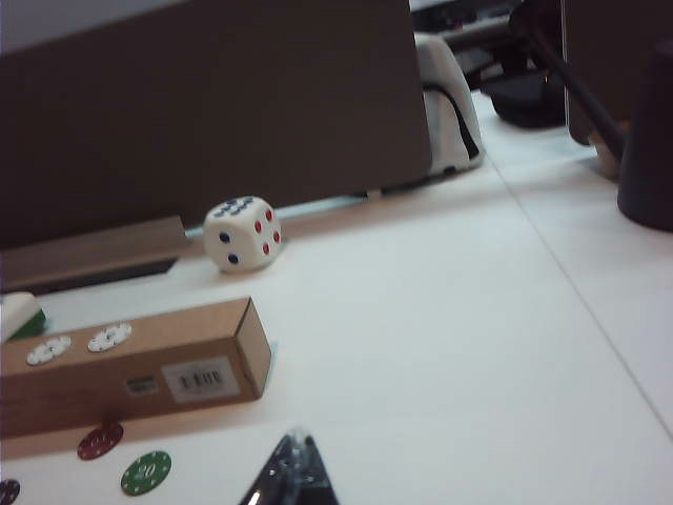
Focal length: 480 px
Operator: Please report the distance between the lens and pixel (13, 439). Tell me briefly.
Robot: Seen from the camera, pixel (13, 439) lies at a depth of 45.2 cm.
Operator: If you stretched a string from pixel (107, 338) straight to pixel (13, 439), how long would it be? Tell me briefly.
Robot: As the crow flies, pixel (107, 338) to pixel (13, 439) is 14.1 cm.
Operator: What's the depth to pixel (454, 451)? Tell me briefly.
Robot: Pixel (454, 451) sits 32.6 cm from the camera.
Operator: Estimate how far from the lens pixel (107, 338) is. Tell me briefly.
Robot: Pixel (107, 338) is at a depth of 43.7 cm.
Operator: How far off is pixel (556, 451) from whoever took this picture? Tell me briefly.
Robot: The distance from the camera to pixel (556, 451) is 30.9 cm.
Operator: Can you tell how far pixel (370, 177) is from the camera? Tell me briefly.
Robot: In this image, the depth of pixel (370, 177) is roughly 77.3 cm.
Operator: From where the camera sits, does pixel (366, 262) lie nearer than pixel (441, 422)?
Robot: Nope.
